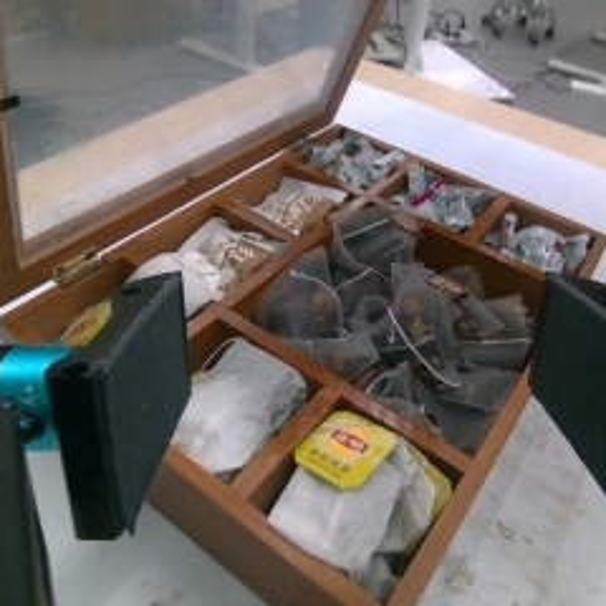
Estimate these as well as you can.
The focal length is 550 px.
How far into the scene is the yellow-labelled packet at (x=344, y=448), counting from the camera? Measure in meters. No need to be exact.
approx. 0.20 meters
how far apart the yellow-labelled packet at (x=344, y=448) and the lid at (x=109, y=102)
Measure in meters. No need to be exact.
approx. 0.15 meters
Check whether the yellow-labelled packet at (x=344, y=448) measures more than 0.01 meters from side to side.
yes
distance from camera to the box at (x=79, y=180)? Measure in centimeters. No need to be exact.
approx. 22 centimeters
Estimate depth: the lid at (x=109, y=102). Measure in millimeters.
approx. 203 millimeters
